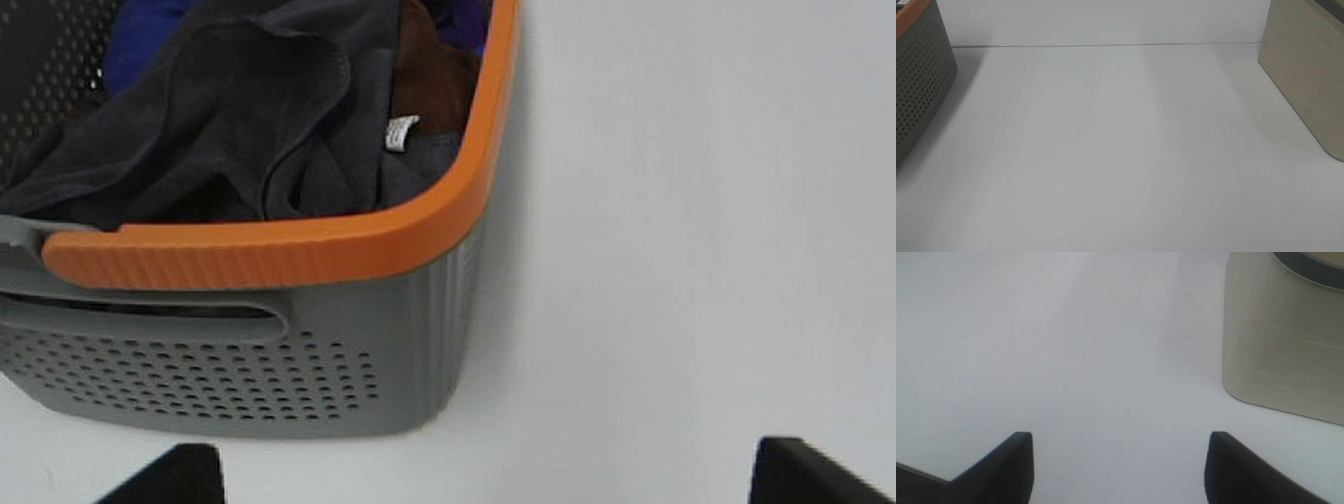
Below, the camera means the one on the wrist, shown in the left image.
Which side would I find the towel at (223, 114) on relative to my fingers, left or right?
Left, as far as I can tell.
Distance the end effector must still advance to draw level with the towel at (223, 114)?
Approx. 34.1 centimetres.
